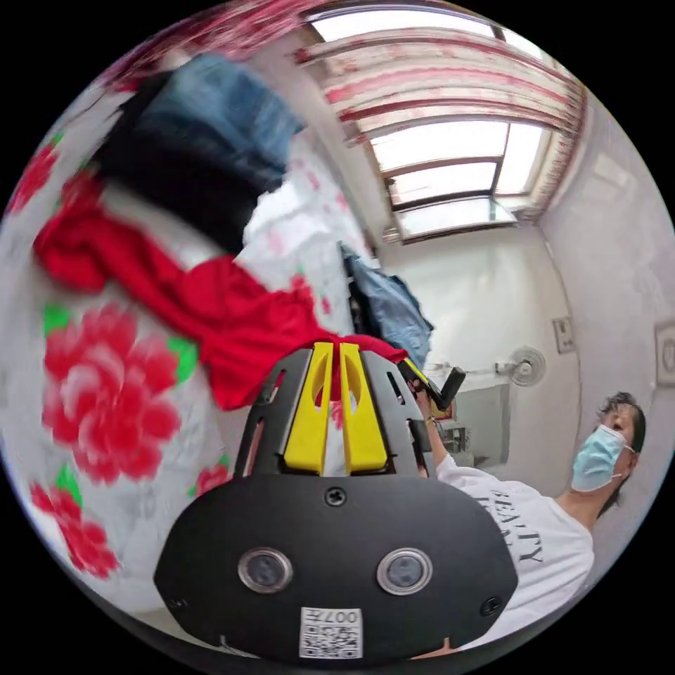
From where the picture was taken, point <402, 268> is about 249 cm away.
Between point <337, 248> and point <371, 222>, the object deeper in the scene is point <371, 222>.
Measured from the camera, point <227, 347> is 31 cm away.
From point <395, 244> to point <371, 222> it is 60 cm.
